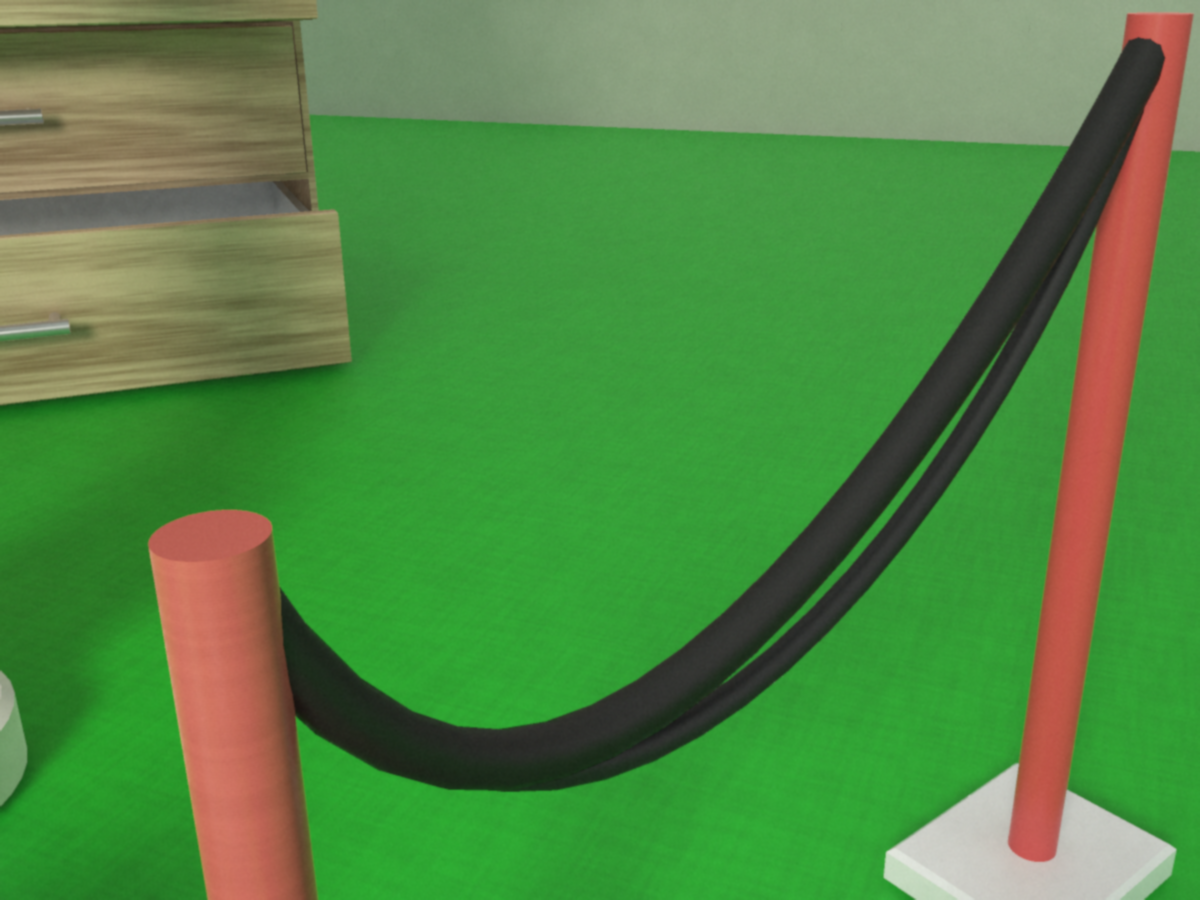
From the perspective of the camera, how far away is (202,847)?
19.7cm

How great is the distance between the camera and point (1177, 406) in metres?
0.86

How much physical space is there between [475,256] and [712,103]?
1.15 metres

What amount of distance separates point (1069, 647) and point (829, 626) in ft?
0.41

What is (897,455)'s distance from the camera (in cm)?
28.6

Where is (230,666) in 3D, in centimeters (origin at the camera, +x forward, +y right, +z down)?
(18.1, -5.6, 3.3)

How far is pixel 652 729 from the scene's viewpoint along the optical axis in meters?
0.25

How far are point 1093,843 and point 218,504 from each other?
0.51 meters

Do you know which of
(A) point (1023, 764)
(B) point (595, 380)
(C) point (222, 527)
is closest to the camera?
(C) point (222, 527)

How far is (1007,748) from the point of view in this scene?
0.49 meters

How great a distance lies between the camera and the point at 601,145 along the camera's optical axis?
217.5 cm

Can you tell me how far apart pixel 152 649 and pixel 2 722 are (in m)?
0.11

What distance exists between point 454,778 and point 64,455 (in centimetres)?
66.5

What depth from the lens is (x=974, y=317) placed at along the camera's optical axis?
297mm

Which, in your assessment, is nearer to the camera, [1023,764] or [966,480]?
[1023,764]

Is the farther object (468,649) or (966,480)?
(966,480)

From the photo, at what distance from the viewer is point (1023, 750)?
0.40 meters

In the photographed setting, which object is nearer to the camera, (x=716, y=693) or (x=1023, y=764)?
(x=716, y=693)

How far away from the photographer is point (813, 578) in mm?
275

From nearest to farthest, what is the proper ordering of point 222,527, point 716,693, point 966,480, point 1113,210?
point 222,527 < point 716,693 < point 1113,210 < point 966,480

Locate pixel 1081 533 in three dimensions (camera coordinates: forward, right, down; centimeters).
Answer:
(35.9, 14.4, 2.5)

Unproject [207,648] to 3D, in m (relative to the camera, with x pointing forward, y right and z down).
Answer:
(0.179, -0.059, 0.030)
